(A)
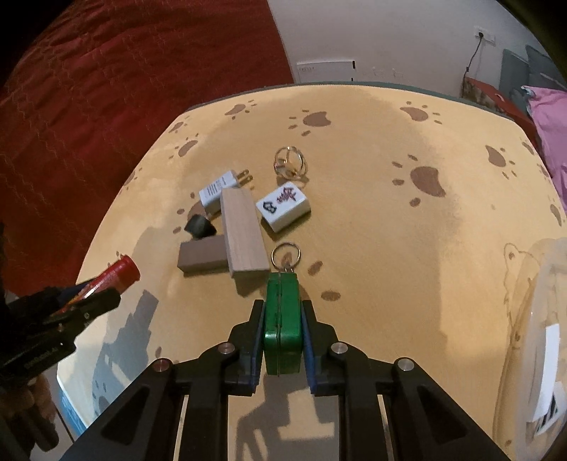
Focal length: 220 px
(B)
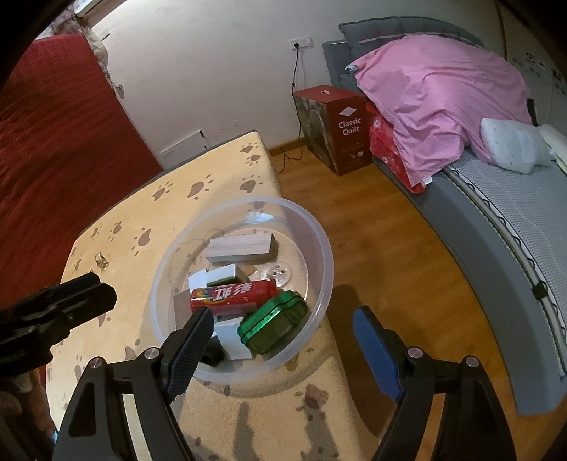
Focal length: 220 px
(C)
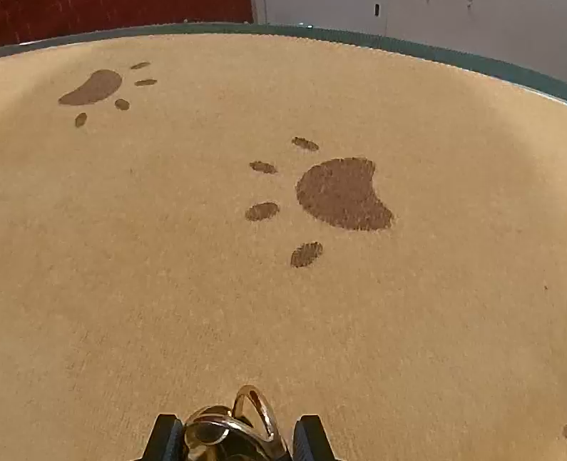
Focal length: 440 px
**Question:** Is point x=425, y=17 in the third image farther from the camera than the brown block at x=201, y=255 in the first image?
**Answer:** Yes.

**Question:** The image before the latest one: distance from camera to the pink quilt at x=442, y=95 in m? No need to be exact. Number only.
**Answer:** 0.54

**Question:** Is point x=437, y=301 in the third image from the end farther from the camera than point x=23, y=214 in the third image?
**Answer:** No.

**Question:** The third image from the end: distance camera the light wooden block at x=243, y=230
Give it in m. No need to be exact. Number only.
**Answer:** 0.18

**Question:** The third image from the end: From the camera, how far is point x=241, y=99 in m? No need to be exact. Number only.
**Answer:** 0.36

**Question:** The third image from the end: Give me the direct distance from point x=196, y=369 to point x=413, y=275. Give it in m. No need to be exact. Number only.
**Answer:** 0.15

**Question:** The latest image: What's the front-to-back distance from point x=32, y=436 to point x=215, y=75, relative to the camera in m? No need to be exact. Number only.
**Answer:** 0.13

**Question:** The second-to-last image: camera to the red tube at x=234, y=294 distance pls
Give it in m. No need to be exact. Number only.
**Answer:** 0.20

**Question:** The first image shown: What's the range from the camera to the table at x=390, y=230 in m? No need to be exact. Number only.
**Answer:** 0.17

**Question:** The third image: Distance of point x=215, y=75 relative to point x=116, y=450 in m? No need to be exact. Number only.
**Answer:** 0.21

